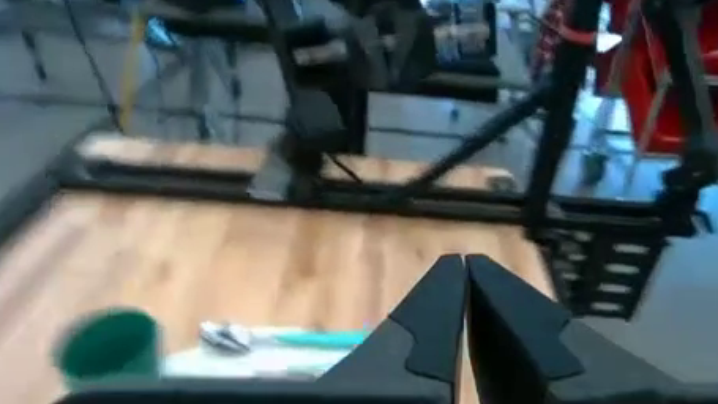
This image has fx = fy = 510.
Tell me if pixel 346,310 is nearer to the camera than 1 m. Yes.
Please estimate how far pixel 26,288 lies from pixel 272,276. 283 mm.
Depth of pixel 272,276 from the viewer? 685 mm.
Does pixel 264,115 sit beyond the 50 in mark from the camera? Yes.
